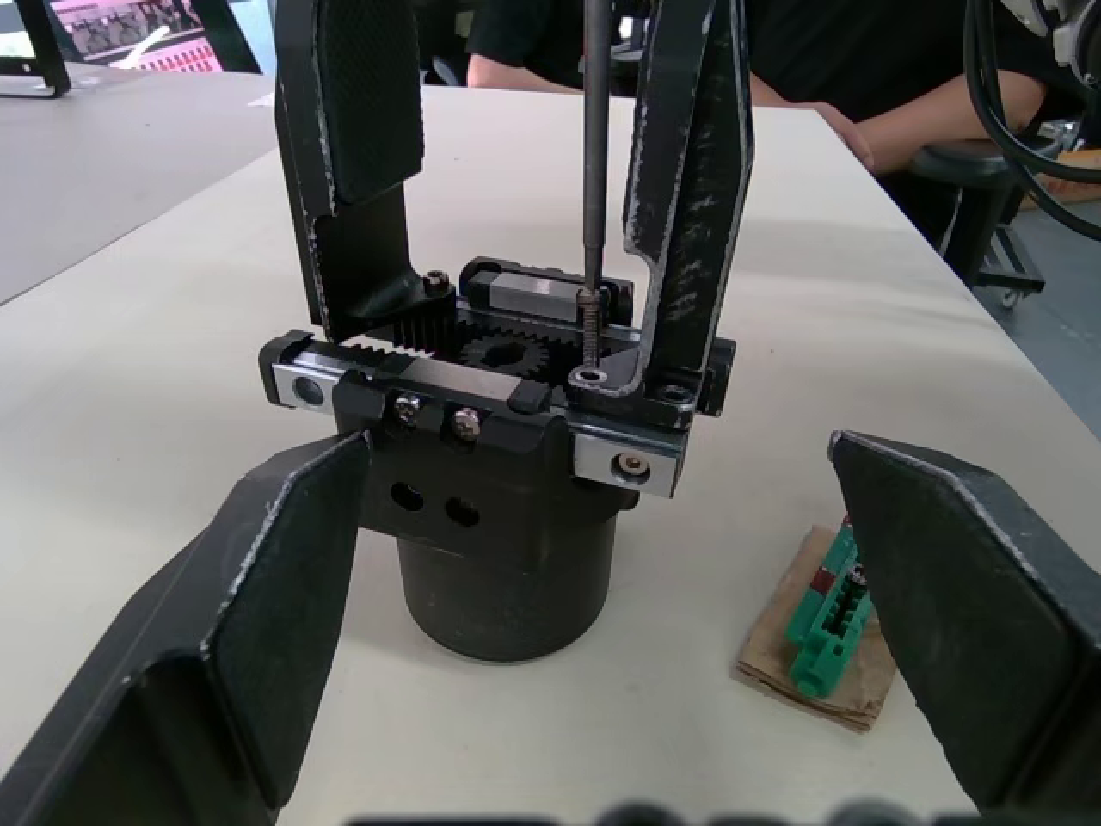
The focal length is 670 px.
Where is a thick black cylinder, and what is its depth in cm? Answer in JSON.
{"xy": [499, 611], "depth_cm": 12.8}
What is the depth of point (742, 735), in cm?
12.4
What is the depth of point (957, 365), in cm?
23.9
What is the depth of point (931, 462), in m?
0.08
